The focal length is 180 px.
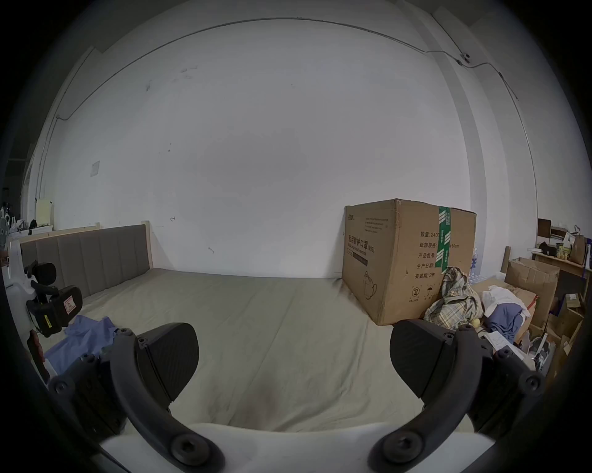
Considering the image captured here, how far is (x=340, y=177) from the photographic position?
1.10 metres

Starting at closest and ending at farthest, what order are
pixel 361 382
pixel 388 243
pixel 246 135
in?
pixel 361 382 < pixel 388 243 < pixel 246 135

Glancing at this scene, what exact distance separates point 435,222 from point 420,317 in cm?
42.1

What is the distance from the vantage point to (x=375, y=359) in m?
0.42

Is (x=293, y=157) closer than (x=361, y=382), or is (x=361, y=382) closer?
(x=361, y=382)

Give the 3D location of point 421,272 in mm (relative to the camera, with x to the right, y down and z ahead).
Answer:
(495, 141, 573)

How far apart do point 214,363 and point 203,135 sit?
4.513 feet

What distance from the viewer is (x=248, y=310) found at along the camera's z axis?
0.71 m

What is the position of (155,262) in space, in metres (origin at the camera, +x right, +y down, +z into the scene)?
(-1.182, 0.214, 1.156)

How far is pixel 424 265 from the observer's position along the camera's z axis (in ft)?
1.87

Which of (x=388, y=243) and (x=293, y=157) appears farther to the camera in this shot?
(x=293, y=157)

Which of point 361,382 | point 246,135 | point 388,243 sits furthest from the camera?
point 246,135

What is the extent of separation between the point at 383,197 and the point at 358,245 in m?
0.47

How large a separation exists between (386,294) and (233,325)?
23.45 inches

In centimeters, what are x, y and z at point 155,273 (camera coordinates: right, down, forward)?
(-104.0, 27.2, 100.3)

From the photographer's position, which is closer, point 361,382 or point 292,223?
point 361,382

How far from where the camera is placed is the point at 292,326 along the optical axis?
0.62 metres

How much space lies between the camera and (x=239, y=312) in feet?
2.25

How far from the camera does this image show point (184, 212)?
3.658 ft

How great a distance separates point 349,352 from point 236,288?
71.2 centimetres

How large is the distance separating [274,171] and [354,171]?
537 millimetres

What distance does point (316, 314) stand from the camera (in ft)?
2.32

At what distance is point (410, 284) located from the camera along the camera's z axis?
0.58m
